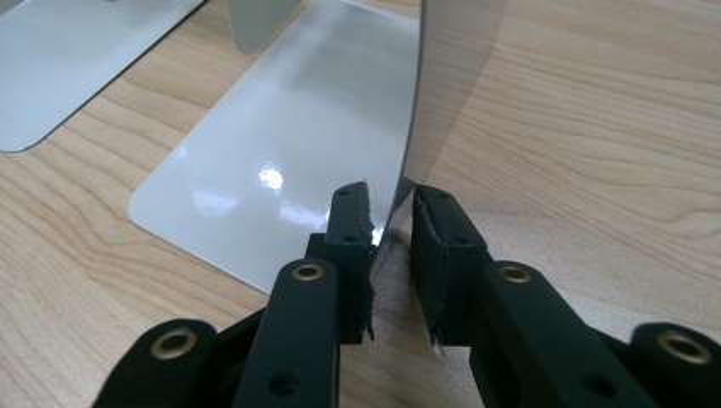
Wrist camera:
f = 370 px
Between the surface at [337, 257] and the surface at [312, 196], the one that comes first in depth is the surface at [337, 257].
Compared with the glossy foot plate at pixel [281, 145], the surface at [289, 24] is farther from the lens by thirty-six millimetres.
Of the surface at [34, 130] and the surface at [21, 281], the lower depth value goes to the surface at [21, 281].
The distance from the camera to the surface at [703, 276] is one hundred seven millimetres.
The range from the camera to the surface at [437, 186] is one hundred twenty-five millimetres.
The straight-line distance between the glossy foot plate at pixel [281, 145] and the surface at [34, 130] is ninety-nine millimetres.
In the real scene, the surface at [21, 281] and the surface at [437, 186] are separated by one hundred thirty-three millimetres, point to point.
